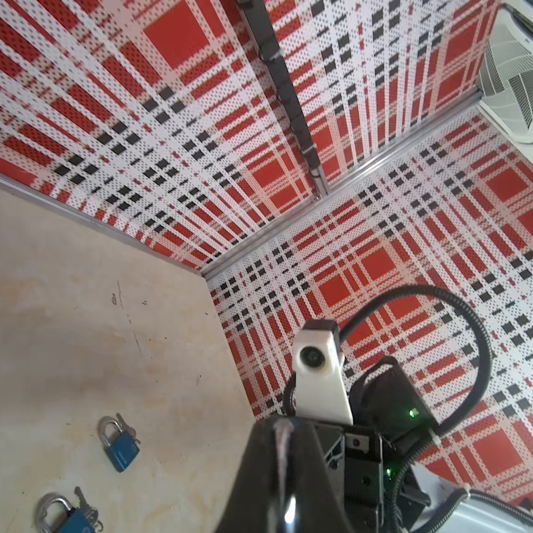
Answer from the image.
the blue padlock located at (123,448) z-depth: 40.7 cm
